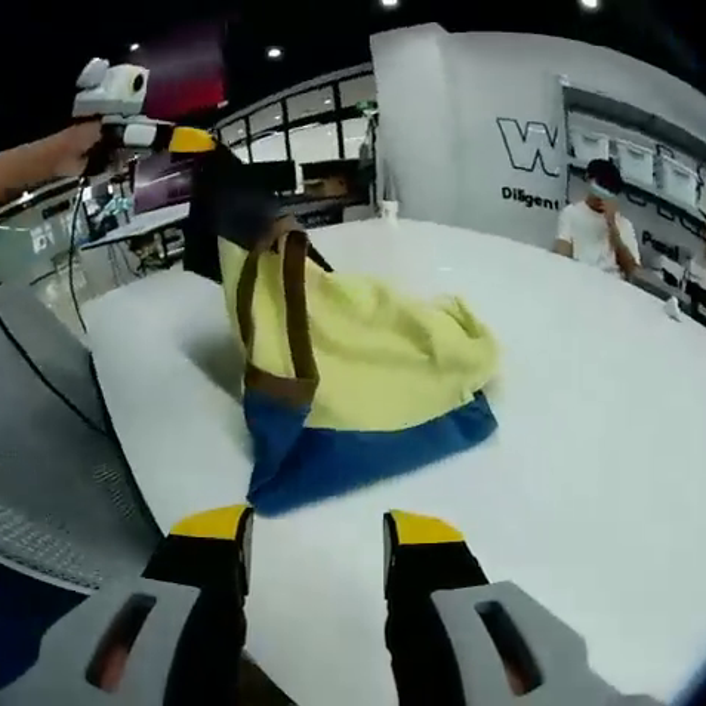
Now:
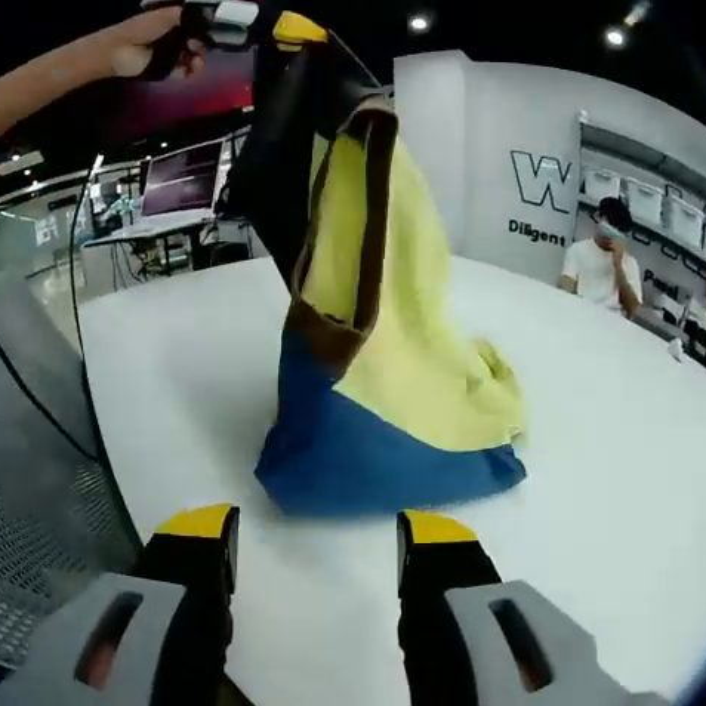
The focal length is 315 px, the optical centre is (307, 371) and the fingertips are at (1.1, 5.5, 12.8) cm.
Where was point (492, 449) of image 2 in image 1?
[456, 409]
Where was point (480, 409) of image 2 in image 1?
[441, 377]
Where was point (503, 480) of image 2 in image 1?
[473, 434]
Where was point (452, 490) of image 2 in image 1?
[424, 454]
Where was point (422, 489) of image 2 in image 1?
[395, 461]
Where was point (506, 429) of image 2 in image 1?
[467, 389]
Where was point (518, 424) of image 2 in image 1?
[486, 375]
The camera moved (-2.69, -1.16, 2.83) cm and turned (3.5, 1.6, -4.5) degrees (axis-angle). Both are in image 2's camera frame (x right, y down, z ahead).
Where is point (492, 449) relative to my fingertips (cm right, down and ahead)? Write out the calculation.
Match in image 1: (456, 409)
Lens distortion: too large to triangulate
Depth by eye ~ 20.6 cm
Right of the camera ~ 14.1 cm
Down from the camera ~ 5.9 cm
Offset = (right, down, depth) - fingertips = (14.1, 5.9, 20.6) - (1.1, 5.5, 12.8) = (13.0, 0.4, 7.8) cm
Between the fingers? no
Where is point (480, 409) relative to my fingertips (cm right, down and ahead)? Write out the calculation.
Match in image 1: (441, 377)
Lens distortion: too large to triangulate
Depth by eye ~ 24.3 cm
Right of the camera ~ 15.0 cm
Down from the camera ~ 3.3 cm
Offset = (right, down, depth) - fingertips = (15.0, 3.3, 24.3) - (1.1, 5.5, 12.8) = (13.9, -2.2, 11.5) cm
Between the fingers? no
